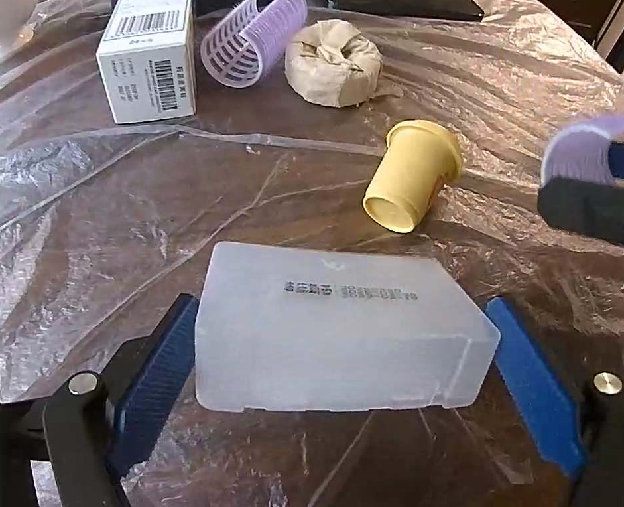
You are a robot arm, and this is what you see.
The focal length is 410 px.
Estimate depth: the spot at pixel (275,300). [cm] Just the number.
9.9
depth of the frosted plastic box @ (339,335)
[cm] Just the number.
9.0
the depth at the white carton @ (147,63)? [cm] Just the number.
15.8
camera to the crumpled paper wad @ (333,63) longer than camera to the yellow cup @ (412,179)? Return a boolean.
True
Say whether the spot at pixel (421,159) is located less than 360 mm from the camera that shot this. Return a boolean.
True
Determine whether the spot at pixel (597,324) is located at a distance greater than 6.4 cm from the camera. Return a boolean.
True
